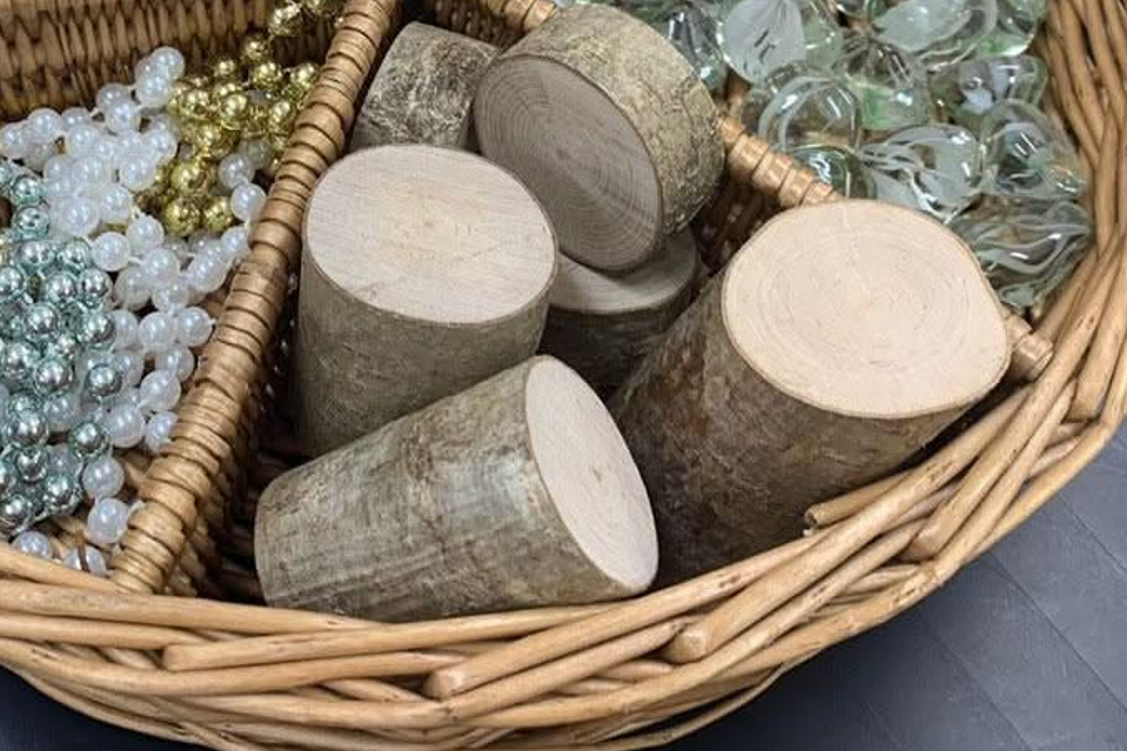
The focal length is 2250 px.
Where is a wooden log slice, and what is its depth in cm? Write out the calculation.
Position in the image: (465, 508)
Edges: (258, 548), (638, 478)
Span in the image = √((638 - 258)² + (548 - 478)²) = 386 px
Real span ≈ 7.7 cm
Distance = focal length · real span / span in the image = 2250 · 7.7 / 386 = 44.9 cm
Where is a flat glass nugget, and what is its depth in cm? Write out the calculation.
Position in the image: (1026, 245)
Edges: (958, 235), (1087, 250)
Span in the image = √((1087 - 958)² + (250 - 235)²) = 130 px
Real span ≈ 3.1 cm
Distance = focal length · real span / span in the image = 2250 · 3.1 / 130 = 53.7 cm
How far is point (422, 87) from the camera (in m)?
0.530
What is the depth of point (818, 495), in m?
0.466
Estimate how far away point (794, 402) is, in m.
0.450
